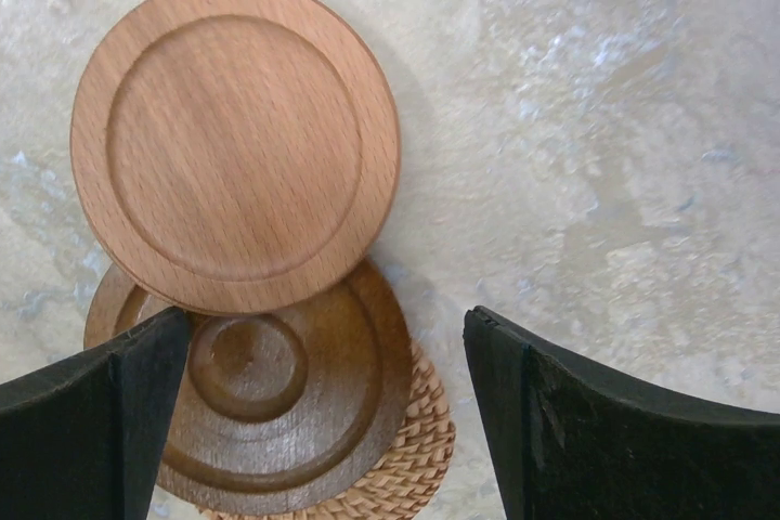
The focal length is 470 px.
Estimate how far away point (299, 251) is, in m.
0.144
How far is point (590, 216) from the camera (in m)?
0.161
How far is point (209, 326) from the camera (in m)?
0.156
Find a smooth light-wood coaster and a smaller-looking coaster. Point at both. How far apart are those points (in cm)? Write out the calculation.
Smooth light-wood coaster: pixel (234, 135), depth ≈ 13.7 cm
Smaller-looking coaster: pixel (393, 492), depth ≈ 18.6 cm
Difference in the image plane ≈ 13.9 cm
Depth difference = 18.6 − 13.7 = 4.9 cm
Total distance = √(difference in the image plane² + depth difference²) = √(13.9² + 4.9²) = 14.7 cm
